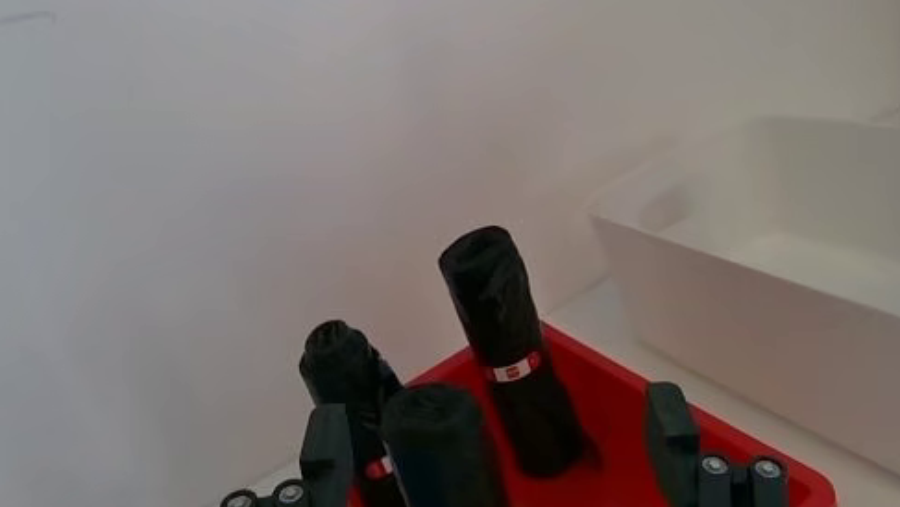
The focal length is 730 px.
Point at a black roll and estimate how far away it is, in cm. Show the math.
Position in the image: (437, 437)
Endpoints: (407, 497), (497, 465)
Size in the image = √((497 − 407)² + (497 − 465)²) = 96 px
Actual size ≈ 3.7 cm
Distance = focal length × actual size / size in the image = 730 × 3.7 / 96 = 28.1 cm
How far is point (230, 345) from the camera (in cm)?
49.6
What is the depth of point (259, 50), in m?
0.48
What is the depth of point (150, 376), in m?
0.47
